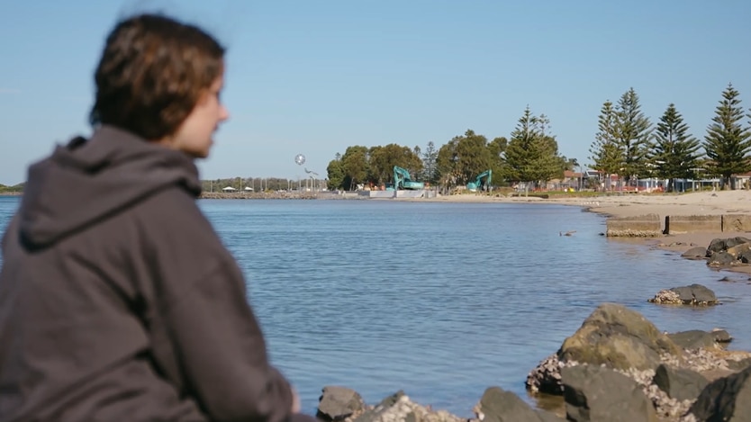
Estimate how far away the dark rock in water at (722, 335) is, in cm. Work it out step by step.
Opposite edges: (711, 335), (731, 335)
True size ≈ 20.3 cm
Apparent size = 731 - 711 = 20 px
Focal length ≈ 890 px
Distance = focal length * true size / apparent size = 890 * 20.3 / 20 = 903.4 cm
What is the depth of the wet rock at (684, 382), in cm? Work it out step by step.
Opposite edges: (655, 370), (704, 387)
True size ≈ 35.8 cm
Apparent size = sqrt((704 - 655)^2 + (387 - 370)^2) = 52 px
Distance = focal length * true size / apparent size = 890 * 35.8 / 52 = 612.7 cm
